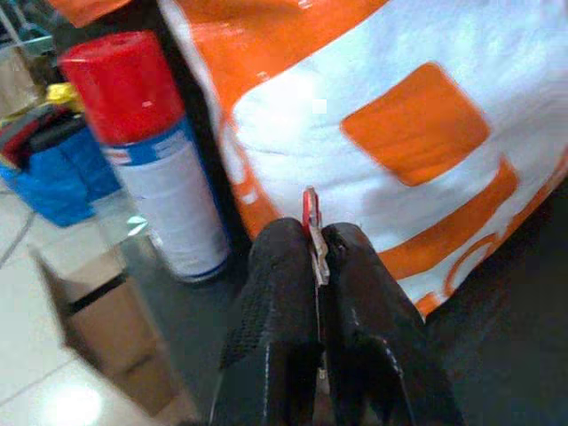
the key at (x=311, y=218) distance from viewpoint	0.094 m
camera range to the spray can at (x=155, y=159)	0.240 m
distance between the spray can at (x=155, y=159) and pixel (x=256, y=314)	0.205 m
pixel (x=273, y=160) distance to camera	0.187 m
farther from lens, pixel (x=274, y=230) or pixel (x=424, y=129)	pixel (x=424, y=129)
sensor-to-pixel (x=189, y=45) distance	0.178 m
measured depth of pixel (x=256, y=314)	0.061 m
